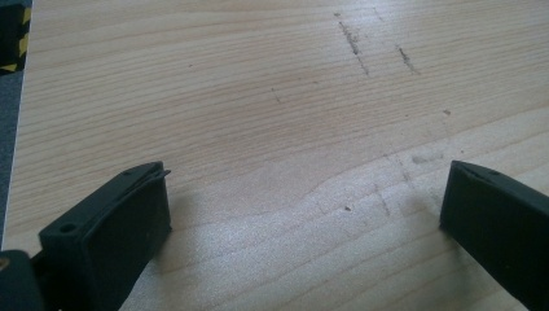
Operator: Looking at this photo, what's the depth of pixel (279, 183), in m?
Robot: 0.117 m or so.
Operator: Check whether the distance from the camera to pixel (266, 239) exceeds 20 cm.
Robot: no
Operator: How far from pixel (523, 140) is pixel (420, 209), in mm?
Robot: The distance is about 64 mm.
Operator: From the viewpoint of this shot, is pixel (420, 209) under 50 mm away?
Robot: no
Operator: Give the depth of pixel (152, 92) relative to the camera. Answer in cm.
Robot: About 13.5 cm.
